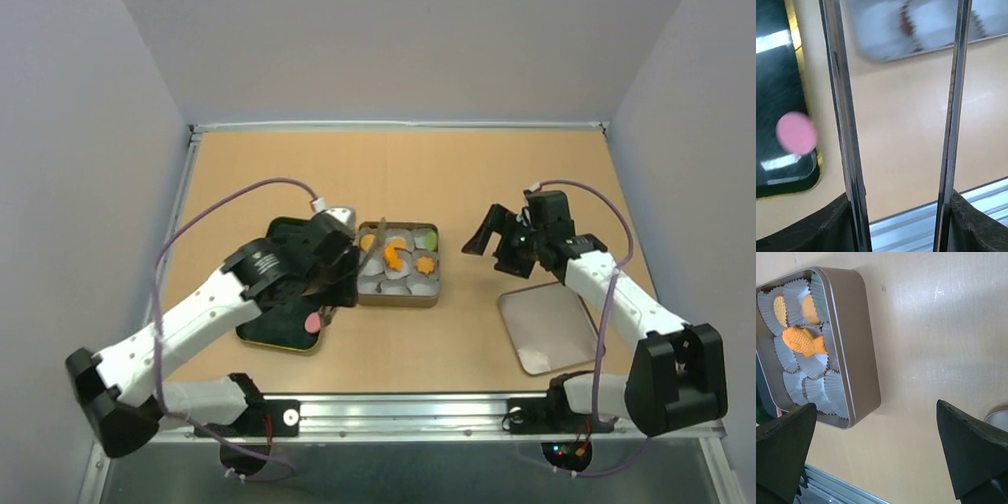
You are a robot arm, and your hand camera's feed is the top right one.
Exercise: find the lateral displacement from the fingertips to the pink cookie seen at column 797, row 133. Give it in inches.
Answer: Looks like 4.4 inches to the left.
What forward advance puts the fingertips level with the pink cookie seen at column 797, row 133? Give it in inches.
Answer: About 4.5 inches along the axis.
